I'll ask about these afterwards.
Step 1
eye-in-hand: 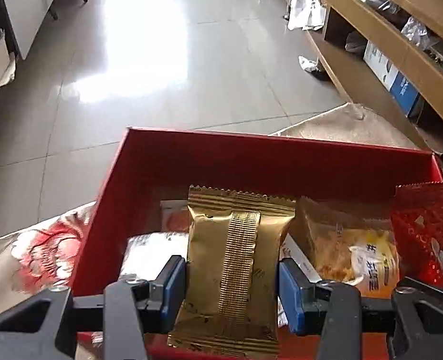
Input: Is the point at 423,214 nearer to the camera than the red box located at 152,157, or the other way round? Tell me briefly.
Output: It looks like the point at 423,214 is nearer.
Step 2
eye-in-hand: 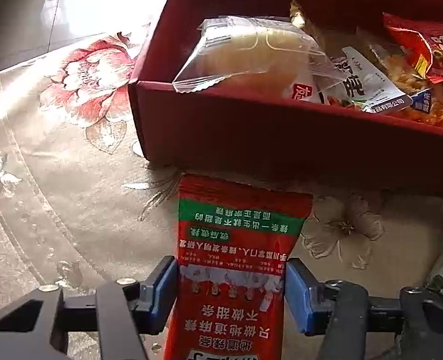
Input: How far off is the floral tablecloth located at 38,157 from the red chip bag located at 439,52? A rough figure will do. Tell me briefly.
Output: approx 0.29 m
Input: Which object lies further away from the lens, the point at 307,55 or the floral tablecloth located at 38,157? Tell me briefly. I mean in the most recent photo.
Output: I think the floral tablecloth located at 38,157.
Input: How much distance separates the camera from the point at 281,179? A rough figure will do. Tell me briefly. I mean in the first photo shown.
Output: The depth is 0.31 m.
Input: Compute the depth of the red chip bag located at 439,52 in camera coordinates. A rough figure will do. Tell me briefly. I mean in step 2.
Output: 0.21 m or so.
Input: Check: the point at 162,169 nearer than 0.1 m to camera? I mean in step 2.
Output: No.
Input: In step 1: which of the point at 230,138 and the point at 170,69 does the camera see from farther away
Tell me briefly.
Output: the point at 170,69
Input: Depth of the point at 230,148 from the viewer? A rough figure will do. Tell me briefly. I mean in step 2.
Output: It's 0.19 m away.
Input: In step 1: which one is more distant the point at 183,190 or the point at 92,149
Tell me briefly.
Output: The farther one is the point at 92,149.
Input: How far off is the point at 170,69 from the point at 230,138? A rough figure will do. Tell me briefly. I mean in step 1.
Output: Somewhere around 0.75 m.
